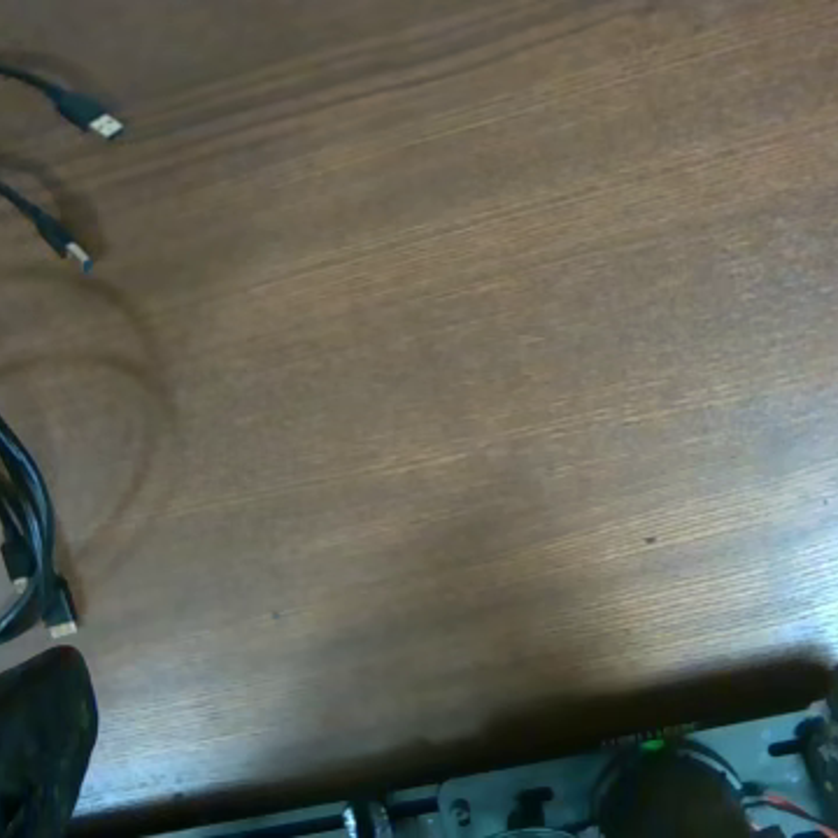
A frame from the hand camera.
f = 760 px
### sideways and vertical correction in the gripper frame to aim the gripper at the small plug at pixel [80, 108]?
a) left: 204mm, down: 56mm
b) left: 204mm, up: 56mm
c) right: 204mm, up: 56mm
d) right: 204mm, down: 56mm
b

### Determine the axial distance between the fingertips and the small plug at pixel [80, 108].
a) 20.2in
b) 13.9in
b

